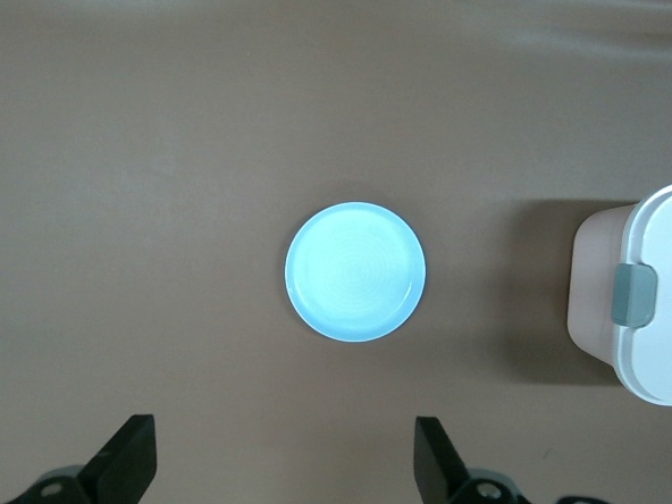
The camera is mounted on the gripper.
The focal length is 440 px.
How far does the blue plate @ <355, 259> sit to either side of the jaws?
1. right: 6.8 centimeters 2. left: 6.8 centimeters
1.
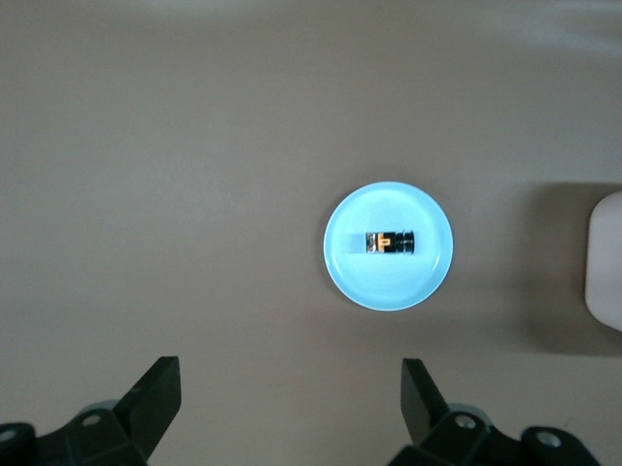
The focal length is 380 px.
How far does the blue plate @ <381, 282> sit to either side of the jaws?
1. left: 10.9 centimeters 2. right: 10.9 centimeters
2.
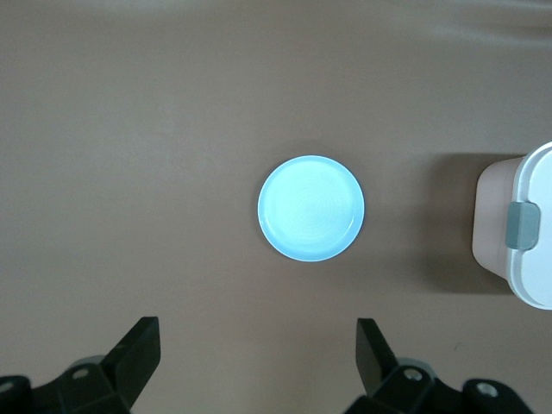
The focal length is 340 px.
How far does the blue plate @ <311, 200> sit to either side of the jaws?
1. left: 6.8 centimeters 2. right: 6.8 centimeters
2.
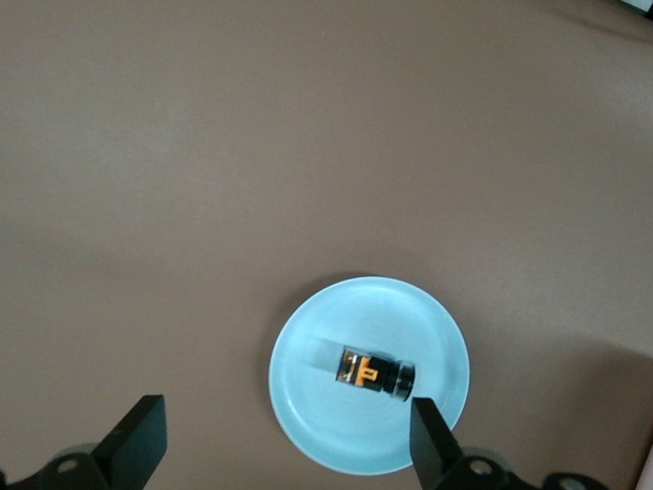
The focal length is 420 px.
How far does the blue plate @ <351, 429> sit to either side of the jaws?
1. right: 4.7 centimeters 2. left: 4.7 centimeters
1.
